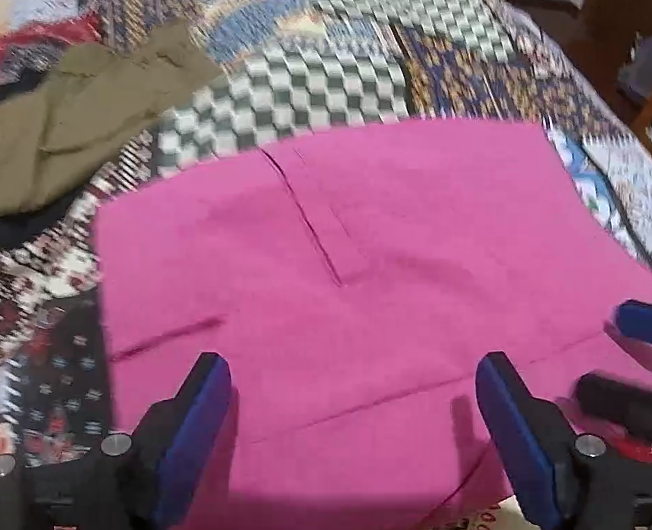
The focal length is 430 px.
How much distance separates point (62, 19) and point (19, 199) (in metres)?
0.327

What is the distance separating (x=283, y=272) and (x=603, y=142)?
372 millimetres

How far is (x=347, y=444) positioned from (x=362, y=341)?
0.041m

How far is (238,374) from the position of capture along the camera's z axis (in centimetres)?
14.8

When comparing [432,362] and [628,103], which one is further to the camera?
[628,103]

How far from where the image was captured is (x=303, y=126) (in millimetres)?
297

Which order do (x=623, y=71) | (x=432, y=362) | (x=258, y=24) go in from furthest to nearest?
(x=623, y=71) → (x=258, y=24) → (x=432, y=362)

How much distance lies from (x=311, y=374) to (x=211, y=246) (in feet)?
0.243

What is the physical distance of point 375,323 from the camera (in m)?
0.165

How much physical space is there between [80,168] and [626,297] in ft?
1.297

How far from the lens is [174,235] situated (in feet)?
0.620

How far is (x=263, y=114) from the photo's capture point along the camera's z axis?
0.285m

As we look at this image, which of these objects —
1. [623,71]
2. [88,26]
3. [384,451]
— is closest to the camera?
[384,451]

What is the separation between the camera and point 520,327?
17.2cm

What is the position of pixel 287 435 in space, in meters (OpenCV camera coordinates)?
(-0.013, 0.057, 0.136)

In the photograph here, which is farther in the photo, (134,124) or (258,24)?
(258,24)

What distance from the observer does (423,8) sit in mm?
464

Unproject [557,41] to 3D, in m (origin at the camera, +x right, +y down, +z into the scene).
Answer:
(1.053, -1.025, 1.557)

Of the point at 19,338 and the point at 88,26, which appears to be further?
the point at 88,26

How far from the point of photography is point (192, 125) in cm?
28.7

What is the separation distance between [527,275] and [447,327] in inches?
2.24

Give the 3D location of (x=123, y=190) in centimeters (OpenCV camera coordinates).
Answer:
(-13.7, -4.8, 26.2)

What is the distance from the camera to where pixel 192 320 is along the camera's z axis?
0.528ft
